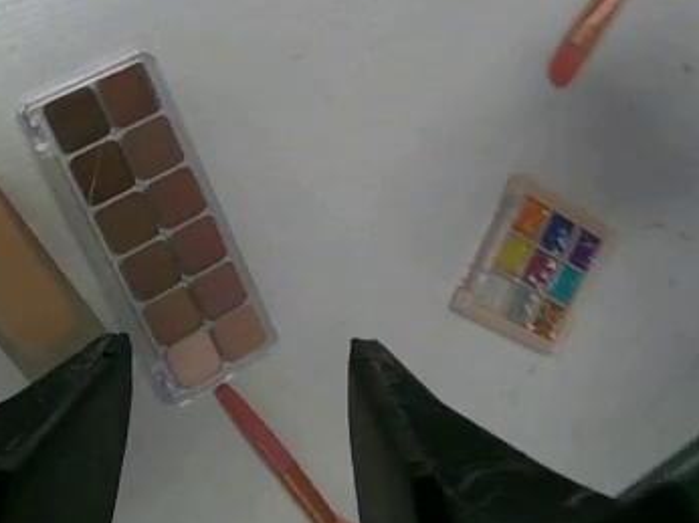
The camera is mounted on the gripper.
### For the multicolour palette at [544, 247] to reach the brown eyeshadow palette at [112, 146], which vertical direction in the image does it need to move?
Up.

### Imagine someone sliding the brown eyeshadow palette at [112, 146] over to the multicolour palette at [544, 247]. Right or left, in the image?
Right.

### Does the brown eyeshadow palette at [112, 146] have a width smaller than 30 mm? Return a boolean.
False

